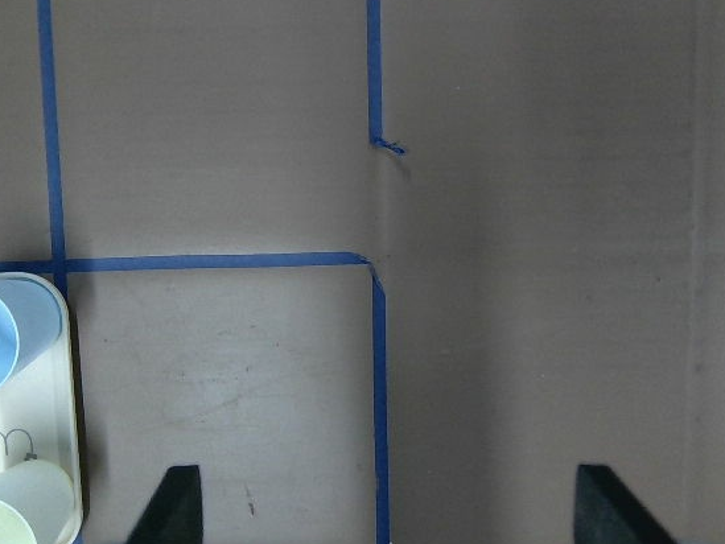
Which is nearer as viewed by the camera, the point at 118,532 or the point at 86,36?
the point at 86,36

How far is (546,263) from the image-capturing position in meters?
0.467

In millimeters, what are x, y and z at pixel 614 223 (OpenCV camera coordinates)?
(190, -36, 465)

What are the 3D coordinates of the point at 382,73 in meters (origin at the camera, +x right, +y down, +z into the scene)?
(0.015, -0.146, 0.448)

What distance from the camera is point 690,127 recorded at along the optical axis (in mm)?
460

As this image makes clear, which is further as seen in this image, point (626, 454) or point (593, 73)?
point (626, 454)

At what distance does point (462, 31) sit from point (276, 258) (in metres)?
0.217

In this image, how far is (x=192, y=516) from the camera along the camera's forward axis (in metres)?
0.134

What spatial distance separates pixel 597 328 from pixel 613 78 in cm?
18.7

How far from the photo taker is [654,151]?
0.461 m

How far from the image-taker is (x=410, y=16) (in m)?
0.444

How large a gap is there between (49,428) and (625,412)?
0.444 metres

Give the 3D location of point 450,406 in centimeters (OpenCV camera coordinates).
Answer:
(6.8, 10.3, 47.6)

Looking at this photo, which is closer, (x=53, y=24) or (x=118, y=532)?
(x=53, y=24)

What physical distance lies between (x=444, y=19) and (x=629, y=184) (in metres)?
0.185

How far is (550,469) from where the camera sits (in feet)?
1.589

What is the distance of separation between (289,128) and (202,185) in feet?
0.254

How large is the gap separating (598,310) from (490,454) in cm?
13.9

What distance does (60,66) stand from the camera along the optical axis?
440mm

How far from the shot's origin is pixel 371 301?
1.528 feet

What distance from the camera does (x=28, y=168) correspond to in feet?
1.467
